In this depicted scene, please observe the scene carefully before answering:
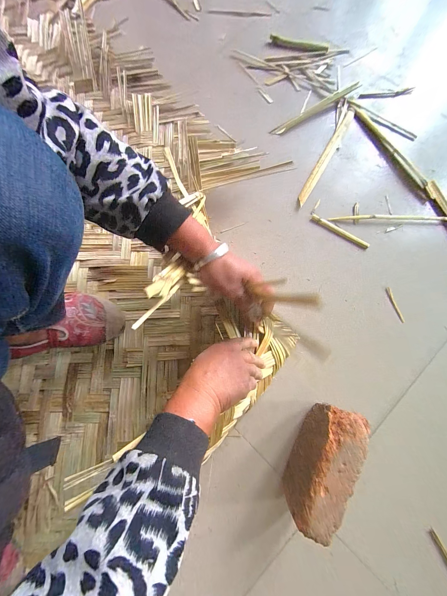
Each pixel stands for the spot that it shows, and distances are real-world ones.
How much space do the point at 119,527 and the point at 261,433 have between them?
282 millimetres

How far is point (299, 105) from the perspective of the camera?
59.9cm

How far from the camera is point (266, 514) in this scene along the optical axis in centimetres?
37.4

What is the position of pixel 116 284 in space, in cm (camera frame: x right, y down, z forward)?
(-21.5, -2.6, 45.0)

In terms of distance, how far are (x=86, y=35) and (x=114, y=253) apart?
0.471m

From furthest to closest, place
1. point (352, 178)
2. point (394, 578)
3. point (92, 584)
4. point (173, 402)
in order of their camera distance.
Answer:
point (352, 178) > point (394, 578) > point (173, 402) > point (92, 584)

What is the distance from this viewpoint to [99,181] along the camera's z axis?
0.249m

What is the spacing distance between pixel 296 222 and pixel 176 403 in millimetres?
423

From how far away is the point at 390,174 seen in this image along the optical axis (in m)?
0.525

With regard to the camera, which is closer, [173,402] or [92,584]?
[92,584]

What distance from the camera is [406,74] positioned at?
66.8 cm

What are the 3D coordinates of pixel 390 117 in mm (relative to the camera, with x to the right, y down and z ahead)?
(467, -506, 629)

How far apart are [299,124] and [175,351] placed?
0.606m

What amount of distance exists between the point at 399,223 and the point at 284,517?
60.9 centimetres

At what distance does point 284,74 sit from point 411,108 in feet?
1.200

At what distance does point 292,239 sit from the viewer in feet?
1.544

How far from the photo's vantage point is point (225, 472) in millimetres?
379

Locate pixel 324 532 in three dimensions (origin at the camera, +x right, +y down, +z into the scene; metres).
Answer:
(0.124, 0.289, 0.276)

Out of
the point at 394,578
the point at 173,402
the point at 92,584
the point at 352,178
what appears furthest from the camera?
the point at 352,178

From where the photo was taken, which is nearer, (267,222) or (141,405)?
(141,405)

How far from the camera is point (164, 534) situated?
0.176 metres

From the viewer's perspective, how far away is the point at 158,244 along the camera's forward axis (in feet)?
0.992

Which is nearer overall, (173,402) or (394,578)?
(173,402)
